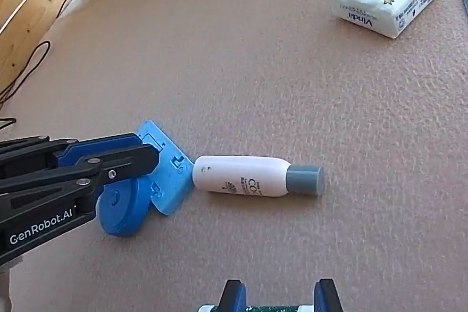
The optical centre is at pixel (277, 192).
[request] Camera-frame coordinates of the pink bottle (x right, y down, z forward), in centimetres?
[reply] -1.7, -1.3, 17.0
